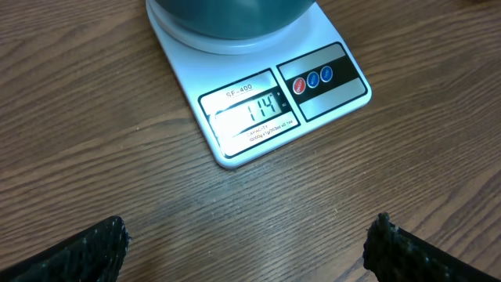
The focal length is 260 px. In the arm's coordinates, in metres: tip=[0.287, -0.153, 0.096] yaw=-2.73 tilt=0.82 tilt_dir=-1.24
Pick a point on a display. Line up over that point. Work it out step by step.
Display: at (237, 118)
Going straight down, the gripper lands at: (237, 233)
Offset right in the image: about -0.004 m
Offset up in the image: about 0.087 m
Image right, in the arm's axes = (cos(yaw), sin(yaw)) = (cos(-2.73), sin(-2.73)) = (-0.916, -0.400)
Image up, in the arm's axes = (-sin(yaw), cos(yaw)) = (0.400, -0.916)
Move = offset right * image right + offset up * image up = -0.004 * (-0.916, -0.400) + 0.087 * (0.400, -0.916) = (0.038, -0.078) m
Goal = tip + move = (0.287, -0.153) + (0.038, -0.078) = (0.325, -0.231) m
Length of the move = sqrt(0.038^2 + (-0.078)^2) = 0.087 m
Lined up before moving (within 0.02 m)? 0.087 >= 0.02, so no
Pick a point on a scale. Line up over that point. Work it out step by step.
Scale: at (272, 84)
Going straight down, the gripper lands at: (237, 233)
Offset right in the image: about 0.024 m
Offset up in the image: about 0.117 m
Image right, in the arm's axes = (cos(yaw), sin(yaw)) = (cos(-2.73), sin(-2.73)) = (-0.916, -0.400)
Image up, in the arm's axes = (-sin(yaw), cos(yaw)) = (0.400, -0.916)
Move = offset right * image right + offset up * image up = 0.024 * (-0.916, -0.400) + 0.117 * (0.400, -0.916) = (0.025, -0.117) m
Goal = tip + move = (0.287, -0.153) + (0.025, -0.117) = (0.312, -0.270) m
Length of the move = sqrt(0.025^2 + (-0.117)^2) = 0.120 m
Lined up before moving (within 0.02 m)? 0.120 >= 0.02, so no
